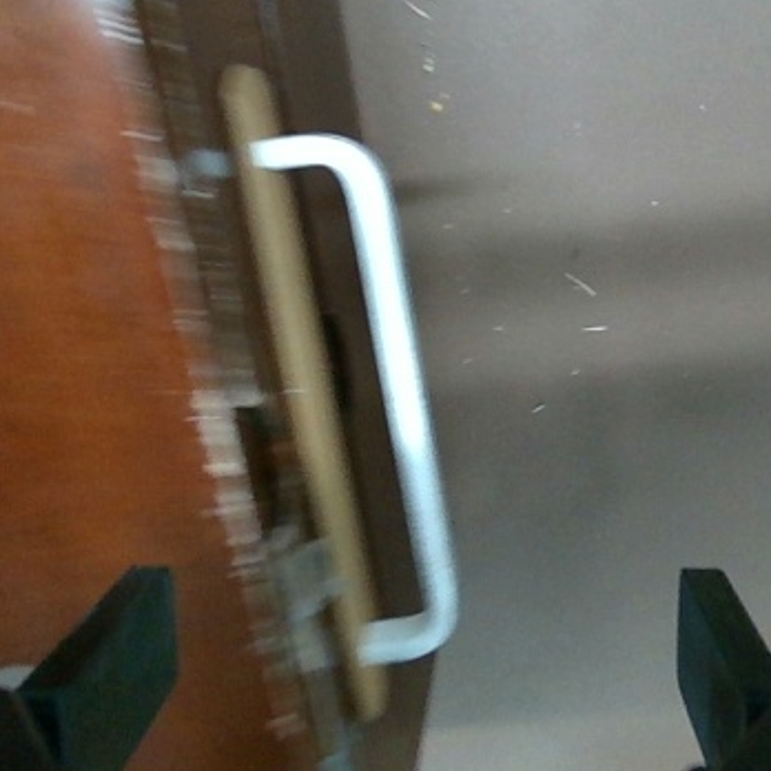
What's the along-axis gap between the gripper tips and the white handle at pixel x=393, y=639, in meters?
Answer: approx. 0.095m
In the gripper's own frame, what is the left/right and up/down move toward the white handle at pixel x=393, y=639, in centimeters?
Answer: left by 1.7cm and down by 5.8cm
